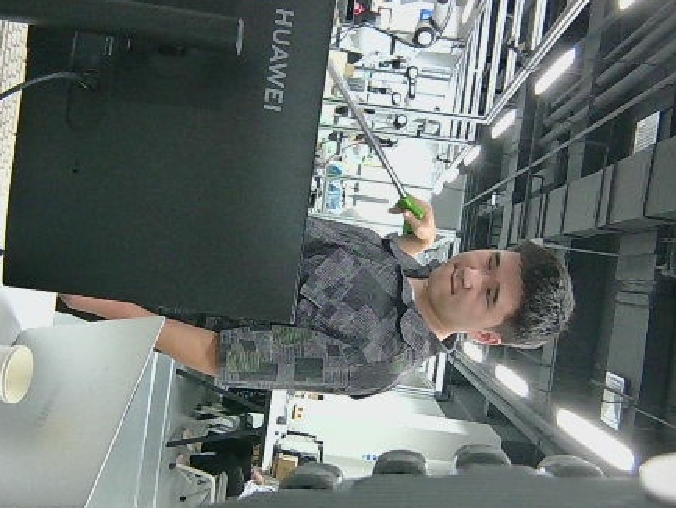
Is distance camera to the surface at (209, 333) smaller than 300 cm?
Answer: Yep
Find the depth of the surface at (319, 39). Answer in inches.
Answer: About 29.7 in.
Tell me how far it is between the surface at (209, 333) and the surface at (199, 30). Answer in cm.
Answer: Looks like 58.2 cm.
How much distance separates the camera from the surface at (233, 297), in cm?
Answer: Depth: 76.0 cm.
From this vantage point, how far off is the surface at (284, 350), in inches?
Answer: It's 45.2 in away.
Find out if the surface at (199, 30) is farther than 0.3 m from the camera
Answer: Yep
